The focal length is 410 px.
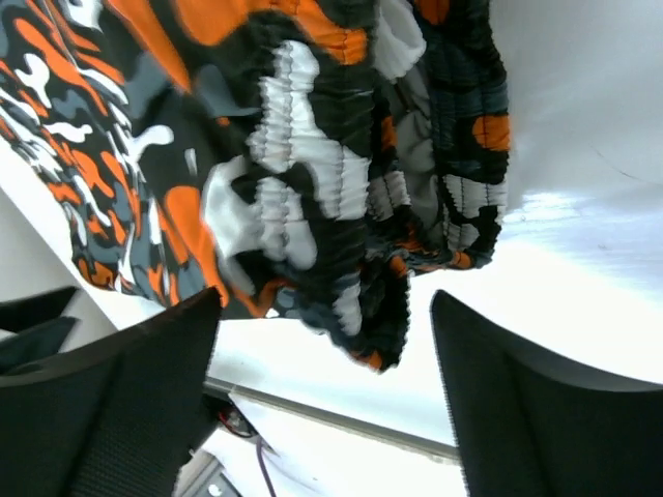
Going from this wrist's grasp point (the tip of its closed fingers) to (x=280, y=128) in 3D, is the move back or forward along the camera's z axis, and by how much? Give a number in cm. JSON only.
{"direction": "back", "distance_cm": 3.9}

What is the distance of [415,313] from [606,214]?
0.114 metres

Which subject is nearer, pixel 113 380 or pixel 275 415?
pixel 113 380

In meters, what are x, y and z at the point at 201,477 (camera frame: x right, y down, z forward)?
(-0.296, 0.494, 0.856)

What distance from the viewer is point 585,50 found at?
4.73 inches

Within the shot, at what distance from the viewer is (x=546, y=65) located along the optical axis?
5.05 inches

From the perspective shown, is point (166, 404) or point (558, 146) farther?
point (558, 146)

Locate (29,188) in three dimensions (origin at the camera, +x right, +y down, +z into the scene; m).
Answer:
(-0.414, -0.075, 0.535)

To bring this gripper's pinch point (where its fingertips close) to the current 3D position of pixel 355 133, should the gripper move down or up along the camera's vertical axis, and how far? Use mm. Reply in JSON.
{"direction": "up", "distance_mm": 48}

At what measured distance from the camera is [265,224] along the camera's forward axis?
0.402ft

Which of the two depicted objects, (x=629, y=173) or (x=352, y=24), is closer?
(x=352, y=24)

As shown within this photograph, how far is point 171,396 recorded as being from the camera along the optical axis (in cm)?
10.8

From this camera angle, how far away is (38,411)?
2.42 inches

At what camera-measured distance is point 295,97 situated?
106mm

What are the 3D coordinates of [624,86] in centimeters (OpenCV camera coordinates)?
(8.4, -4.7, 12.0)

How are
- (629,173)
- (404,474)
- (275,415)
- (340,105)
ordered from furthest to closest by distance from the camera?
(275,415), (404,474), (629,173), (340,105)

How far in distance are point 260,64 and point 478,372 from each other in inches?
3.81

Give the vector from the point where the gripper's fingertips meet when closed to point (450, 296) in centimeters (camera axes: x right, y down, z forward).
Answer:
(4.2, -0.2, -1.6)

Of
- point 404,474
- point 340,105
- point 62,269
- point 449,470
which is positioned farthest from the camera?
point 62,269

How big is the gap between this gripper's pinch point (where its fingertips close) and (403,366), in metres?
0.145

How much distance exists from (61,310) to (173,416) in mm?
469

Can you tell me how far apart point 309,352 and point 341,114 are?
267mm

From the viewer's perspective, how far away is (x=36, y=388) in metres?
0.062

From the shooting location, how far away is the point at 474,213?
0.172 meters

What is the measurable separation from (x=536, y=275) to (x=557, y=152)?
57 millimetres

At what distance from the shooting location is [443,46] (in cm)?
14.0

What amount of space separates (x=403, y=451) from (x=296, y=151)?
303 millimetres
